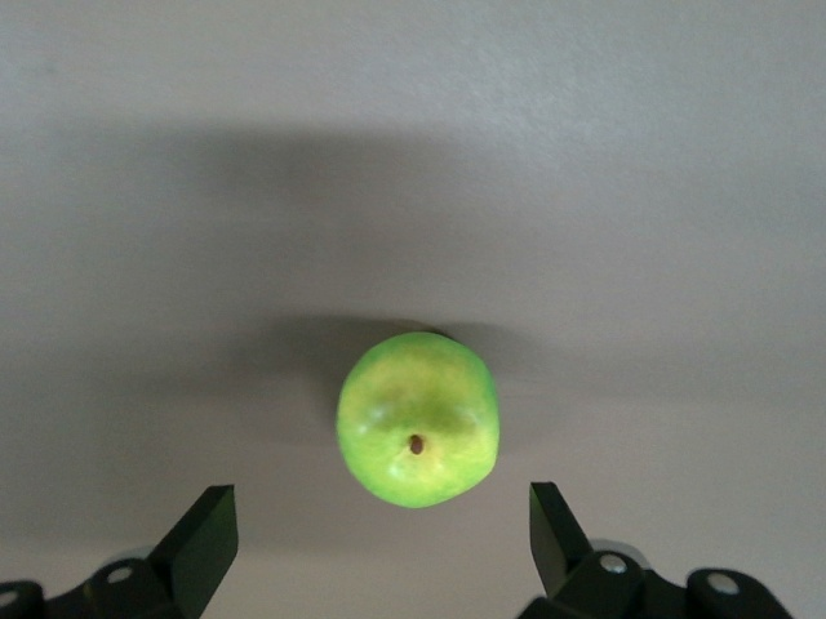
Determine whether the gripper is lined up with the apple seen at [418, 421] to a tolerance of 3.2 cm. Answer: yes
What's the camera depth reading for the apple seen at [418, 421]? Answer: 21 cm or so.
